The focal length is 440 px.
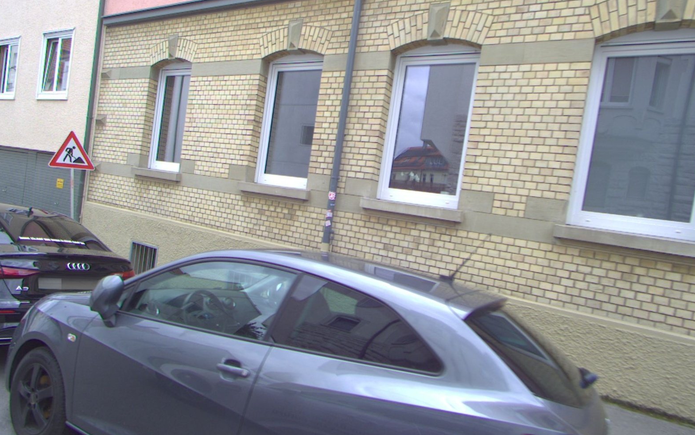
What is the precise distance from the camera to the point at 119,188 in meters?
8.75

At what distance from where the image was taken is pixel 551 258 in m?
4.67

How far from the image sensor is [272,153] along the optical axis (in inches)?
294

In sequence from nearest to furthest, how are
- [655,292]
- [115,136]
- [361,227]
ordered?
[655,292] < [361,227] < [115,136]

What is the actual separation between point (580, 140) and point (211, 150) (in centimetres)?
555

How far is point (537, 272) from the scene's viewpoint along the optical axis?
4.73 m

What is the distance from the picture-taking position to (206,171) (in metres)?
7.50

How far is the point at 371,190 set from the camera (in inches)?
230

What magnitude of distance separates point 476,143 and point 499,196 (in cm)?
65

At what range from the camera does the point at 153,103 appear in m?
8.58

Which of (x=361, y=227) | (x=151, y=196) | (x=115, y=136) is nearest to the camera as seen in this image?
(x=361, y=227)

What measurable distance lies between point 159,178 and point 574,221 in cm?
671

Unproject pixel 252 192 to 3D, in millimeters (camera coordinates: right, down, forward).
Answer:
(-1472, -368, 6784)

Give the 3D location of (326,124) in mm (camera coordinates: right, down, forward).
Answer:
(-305, -1265, 6268)

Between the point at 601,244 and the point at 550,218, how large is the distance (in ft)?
1.80

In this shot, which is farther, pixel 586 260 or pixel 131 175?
pixel 131 175

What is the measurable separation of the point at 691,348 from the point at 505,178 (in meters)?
2.30

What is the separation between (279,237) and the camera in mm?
6583

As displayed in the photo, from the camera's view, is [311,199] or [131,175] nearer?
[311,199]

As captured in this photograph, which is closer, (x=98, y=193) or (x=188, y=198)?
(x=188, y=198)

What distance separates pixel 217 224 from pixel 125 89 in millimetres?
3785

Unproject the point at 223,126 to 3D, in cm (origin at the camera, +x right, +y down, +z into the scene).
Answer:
(-207, -146, 734)

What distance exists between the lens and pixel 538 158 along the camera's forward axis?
480 centimetres
